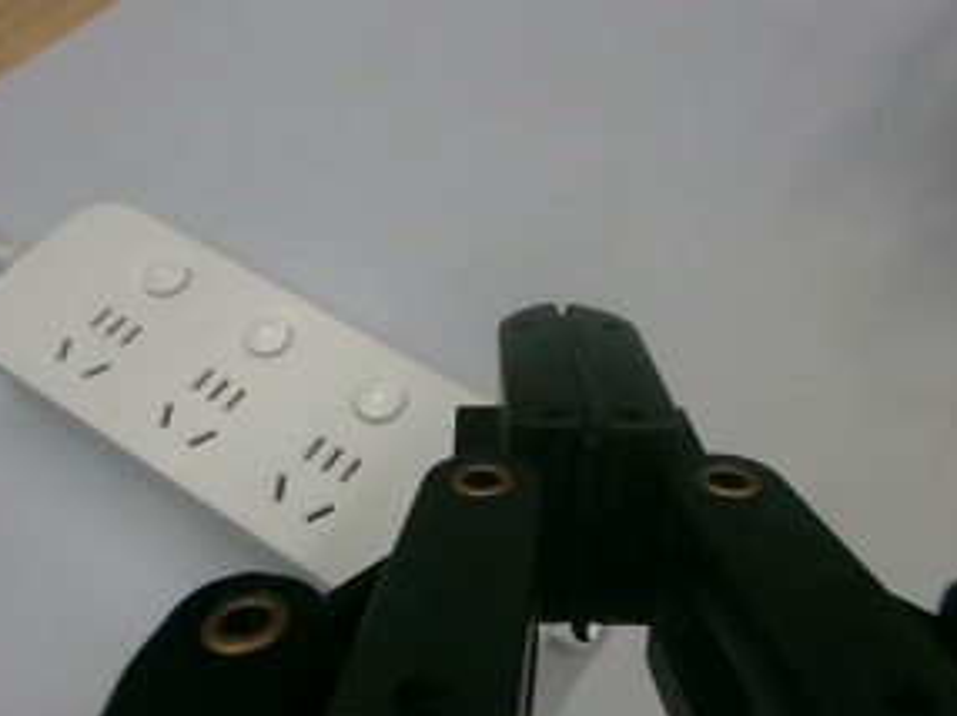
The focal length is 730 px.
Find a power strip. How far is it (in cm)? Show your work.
Position in the image: (289, 419)
Opposite edges: (158, 474), (265, 281)
Size in the image = √((265 − 158)² + (474 − 281)²) = 221 px
Physical size ≈ 6.9 cm
Distance = focal length × physical size / size in the image = 730 × 6.9 / 221 = 22.8 cm
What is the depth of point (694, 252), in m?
0.281
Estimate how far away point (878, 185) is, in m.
0.301
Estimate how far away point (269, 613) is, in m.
0.064
